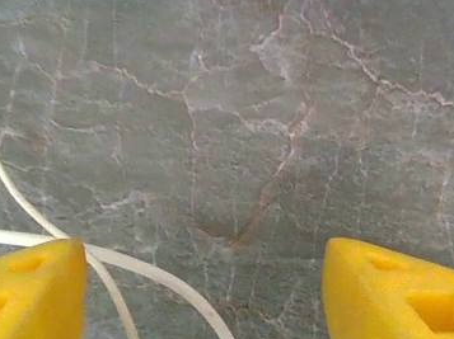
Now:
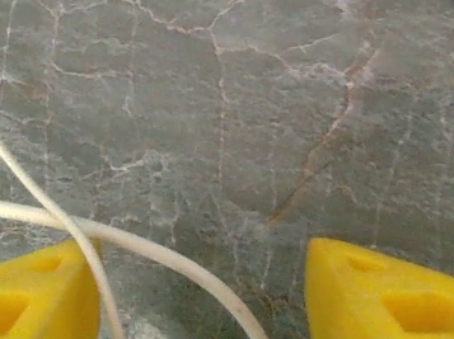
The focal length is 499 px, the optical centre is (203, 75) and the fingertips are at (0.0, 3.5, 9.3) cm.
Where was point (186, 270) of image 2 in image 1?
[169, 282]
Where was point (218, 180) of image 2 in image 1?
[190, 213]
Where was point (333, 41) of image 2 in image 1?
[278, 102]
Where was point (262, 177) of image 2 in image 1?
[226, 209]
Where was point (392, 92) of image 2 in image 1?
[323, 140]
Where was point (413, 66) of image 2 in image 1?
[338, 120]
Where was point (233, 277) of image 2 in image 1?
[204, 292]
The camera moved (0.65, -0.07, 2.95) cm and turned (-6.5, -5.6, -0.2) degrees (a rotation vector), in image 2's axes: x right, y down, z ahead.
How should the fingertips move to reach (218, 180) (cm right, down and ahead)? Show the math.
Match in image 1: (190, 213)
Lens distortion: small
With the camera's turn undone = (190, 213) rotated by (6.5, 5.6, 0.2) degrees = (238, 154)
Disparity in y = 154 - 180 = -26 px
Pixels from centre = 154 - 75 = 79 px
Depth = (focal length * move down - pixels from centre * move ahead) / disparity = (499 * (-0.07) - 79 * 2.95) / (-26) = (-34.93 - 233.05) / (-26) = -267.98 / (-26) = 10.3 cm
Right of the camera = (x - centre x) * depth / focal length = (218 - 203) * 10.3 / 499 = 0.3 cm
Down from the camera = (y - centre y) * depth / focal length = (180 - 75) * 10.3 / 499 = 2.2 cm
Offset = (right, down, depth) - fingertips = (0.3, 2.2, 10.3) - (0.0, 3.5, 9.3) = (0.3, -1.3, 1.0) cm
Is that point where the fingertips would close? maybe
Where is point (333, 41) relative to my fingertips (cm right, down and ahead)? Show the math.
Match in image 1: (278, 102)
Lens distortion: small
With the camera's turn undone = (278, 102) rotated by (6.5, 5.6, 0.2) degrees = (329, 46)
Disparity in y = 46 - 41 = 5 px, too small to triangulate
Depth: about 10.2 cm
Right of the camera = (x - centre x) * depth / focal length = (333 - 203) * 10.2 / 499 = 2.7 cm
Down from the camera = (y - centre y) * depth / focal length = (41 - 75) * 10.2 / 499 = -0.7 cm
Offset = (right, down, depth) - fingertips = (2.7, -0.7, 10.2) - (0.0, 3.5, 9.3) = (2.7, -4.2, 0.9) cm
Is that point where the fingertips would close? no
